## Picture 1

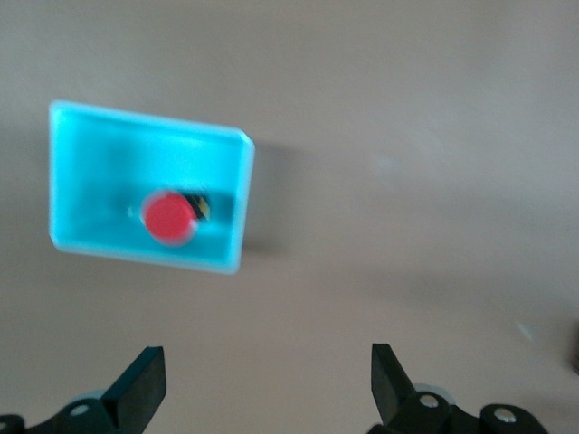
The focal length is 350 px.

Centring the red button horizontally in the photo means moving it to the right.
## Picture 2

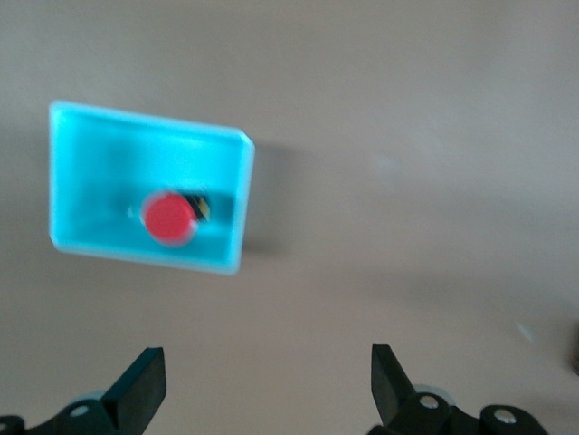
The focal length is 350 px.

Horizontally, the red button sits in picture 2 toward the left.
